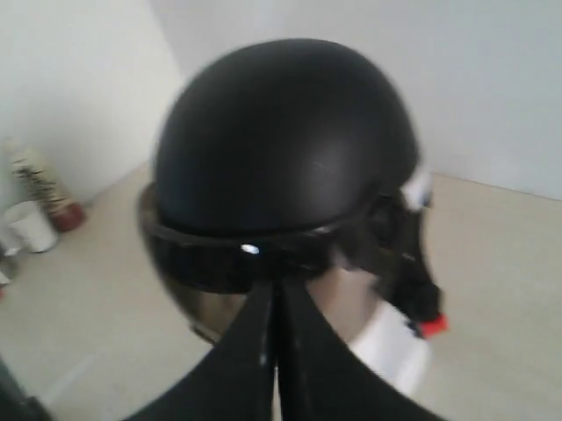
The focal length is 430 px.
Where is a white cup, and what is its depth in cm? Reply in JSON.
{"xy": [26, 219], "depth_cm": 86.3}
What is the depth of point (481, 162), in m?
0.73
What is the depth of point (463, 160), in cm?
75.2
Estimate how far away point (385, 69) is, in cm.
74.2
